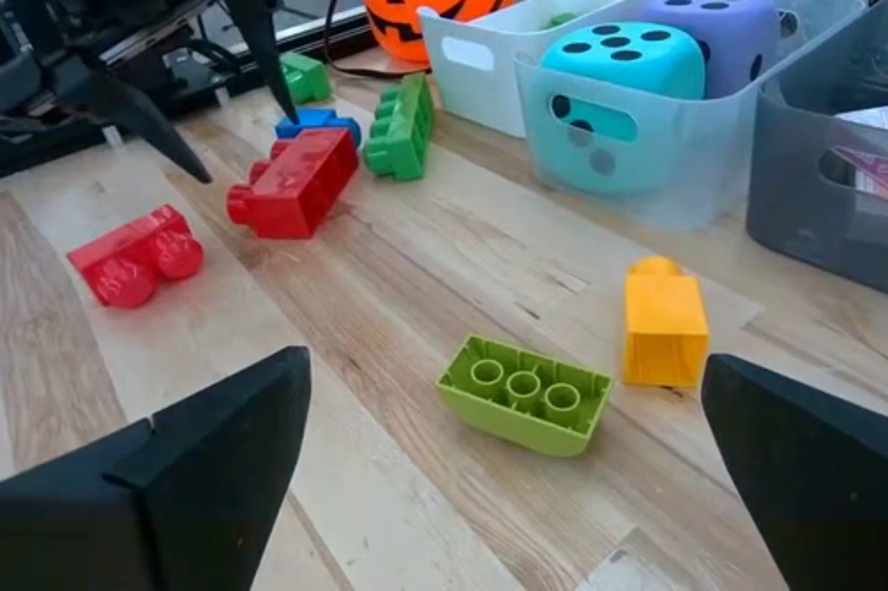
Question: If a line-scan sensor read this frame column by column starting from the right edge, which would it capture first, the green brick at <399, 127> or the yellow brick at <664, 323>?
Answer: The yellow brick.

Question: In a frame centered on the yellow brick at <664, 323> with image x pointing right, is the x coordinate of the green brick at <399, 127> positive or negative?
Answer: Negative.

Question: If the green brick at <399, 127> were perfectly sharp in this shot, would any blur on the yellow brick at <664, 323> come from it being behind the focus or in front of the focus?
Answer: In front of the focus.

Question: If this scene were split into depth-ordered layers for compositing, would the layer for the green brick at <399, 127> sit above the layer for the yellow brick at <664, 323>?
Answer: No.

